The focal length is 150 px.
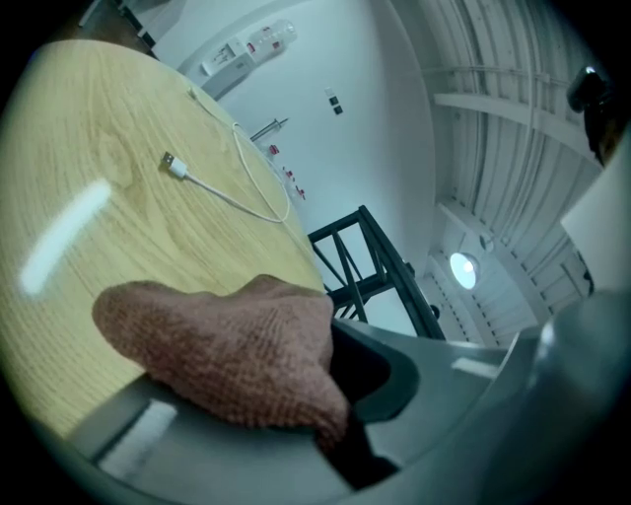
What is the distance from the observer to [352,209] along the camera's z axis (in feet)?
7.154

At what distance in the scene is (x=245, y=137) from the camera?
281 mm

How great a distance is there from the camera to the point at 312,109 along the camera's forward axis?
4.147 feet

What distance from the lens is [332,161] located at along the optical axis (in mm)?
1686

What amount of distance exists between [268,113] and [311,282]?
181.2 cm

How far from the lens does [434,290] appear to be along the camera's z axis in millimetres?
3780

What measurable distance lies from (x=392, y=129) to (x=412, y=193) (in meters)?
1.065

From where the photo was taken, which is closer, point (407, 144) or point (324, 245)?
point (407, 144)

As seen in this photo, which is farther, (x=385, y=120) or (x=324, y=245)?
(x=324, y=245)

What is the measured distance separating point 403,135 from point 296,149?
138.3 cm

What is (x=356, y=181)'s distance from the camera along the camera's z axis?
189.8 centimetres

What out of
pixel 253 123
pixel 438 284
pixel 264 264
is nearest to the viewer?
pixel 264 264

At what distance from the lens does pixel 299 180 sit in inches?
70.82

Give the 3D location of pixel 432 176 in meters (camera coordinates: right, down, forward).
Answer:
(1.813, -1.087, 1.863)

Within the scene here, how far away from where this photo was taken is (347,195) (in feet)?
6.631

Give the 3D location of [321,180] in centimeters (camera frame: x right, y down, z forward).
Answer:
(6.2, -83.4, 183.8)

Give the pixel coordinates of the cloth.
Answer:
(237,345)

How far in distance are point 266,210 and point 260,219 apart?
0.120 feet
